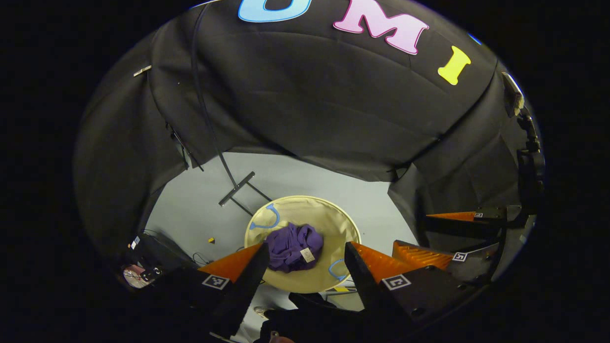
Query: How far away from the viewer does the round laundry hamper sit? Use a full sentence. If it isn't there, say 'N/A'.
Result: Relative to the camera, the round laundry hamper sits at a depth of 52.6 cm.
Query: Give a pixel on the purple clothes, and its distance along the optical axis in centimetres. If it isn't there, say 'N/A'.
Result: (291,247), 56.6 cm
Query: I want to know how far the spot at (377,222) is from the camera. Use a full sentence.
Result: The camera depth at the spot at (377,222) is 86.9 cm.
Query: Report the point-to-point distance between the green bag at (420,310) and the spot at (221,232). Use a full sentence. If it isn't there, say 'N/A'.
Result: N/A
